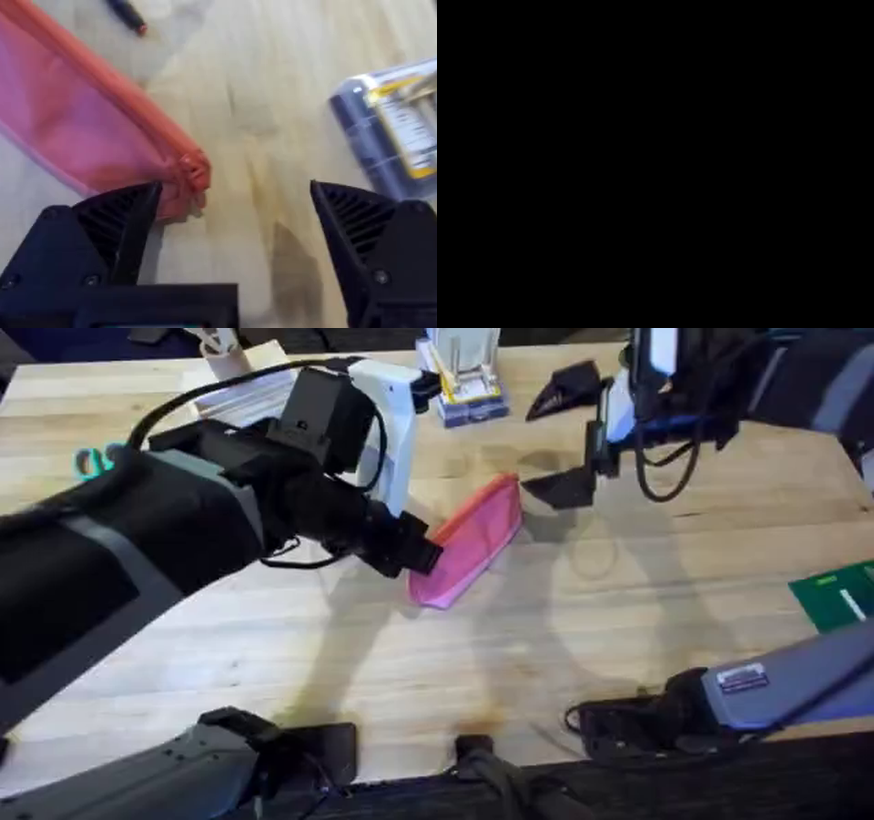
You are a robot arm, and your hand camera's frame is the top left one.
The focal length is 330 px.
measured depth of the package @ (416, 119): 31.6 cm
sensor-to-bag @ (66, 128) distance: 23.3 cm
farther from lens, the surface at (50, 19) or the surface at (193, 52): the surface at (193, 52)
d(the bag @ (66, 128), the package @ (416, 119)): 30.9 cm
depth at the surface at (350, 31): 38.9 cm
